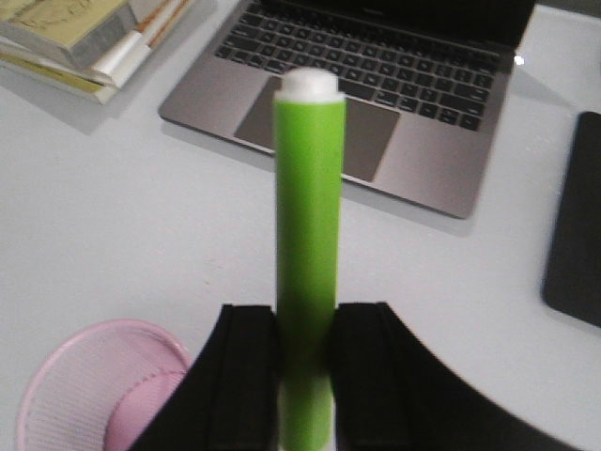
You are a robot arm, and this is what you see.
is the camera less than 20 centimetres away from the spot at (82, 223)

No

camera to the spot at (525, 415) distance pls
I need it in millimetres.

306

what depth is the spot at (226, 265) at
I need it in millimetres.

373

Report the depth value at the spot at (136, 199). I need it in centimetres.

41.1

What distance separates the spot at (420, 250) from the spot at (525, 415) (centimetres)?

13.2

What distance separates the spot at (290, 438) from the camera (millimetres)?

120

